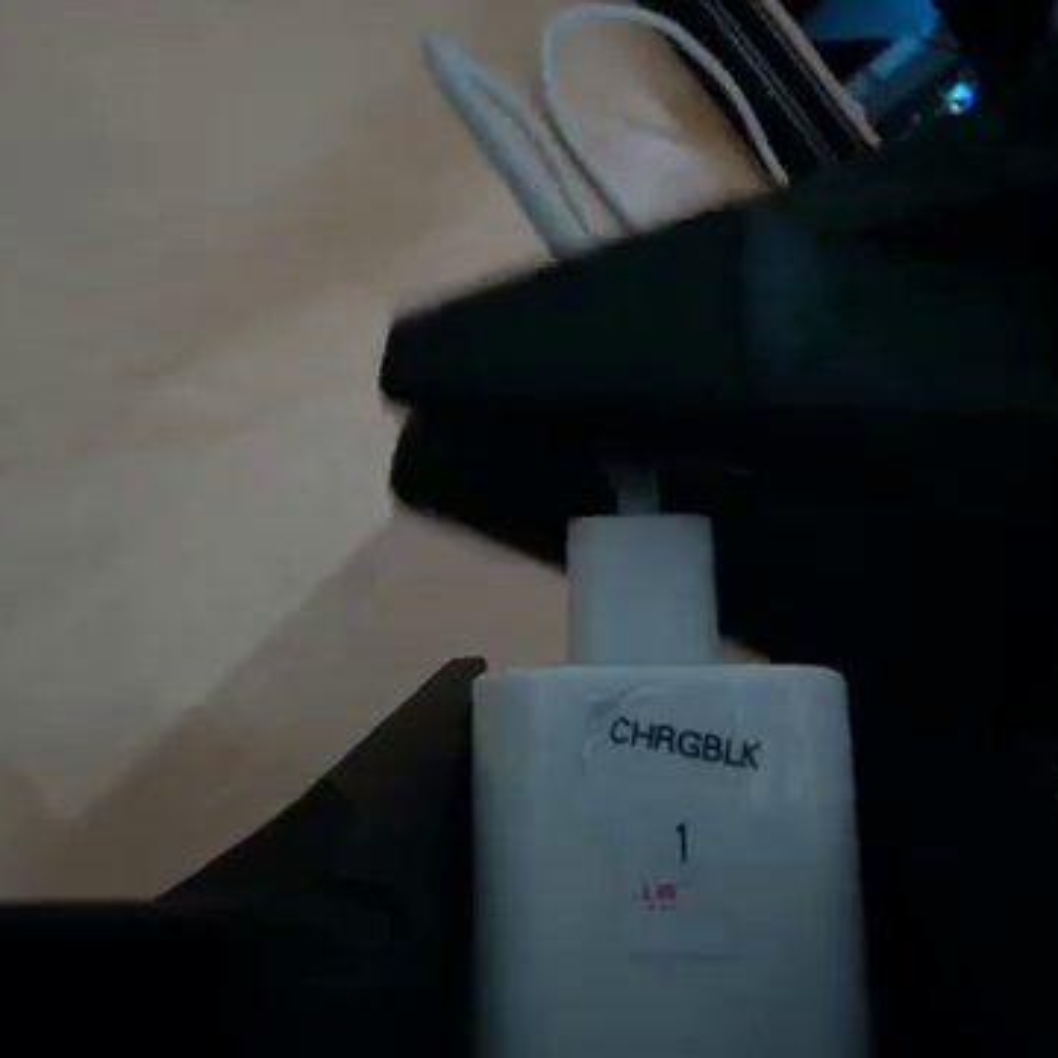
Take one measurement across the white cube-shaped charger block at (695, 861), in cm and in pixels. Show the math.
True size ≈ 2.9 cm
Edges: (478, 866), (857, 859)
Size in the image = sqrt((857 - 478)^2 + (866 - 859)^2) = 379 px
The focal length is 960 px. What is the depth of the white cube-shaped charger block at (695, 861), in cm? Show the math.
Distance = focal length * true size / size in the image = 960 * 2.9 / 379 = 7.3 cm
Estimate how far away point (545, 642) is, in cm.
17.7
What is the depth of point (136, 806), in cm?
11.7
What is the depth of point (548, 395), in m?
0.083
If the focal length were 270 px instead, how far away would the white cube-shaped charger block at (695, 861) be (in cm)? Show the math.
Distance = focal length * true size / size in the image = 270 * 2.9 / 379 = 2.1 cm
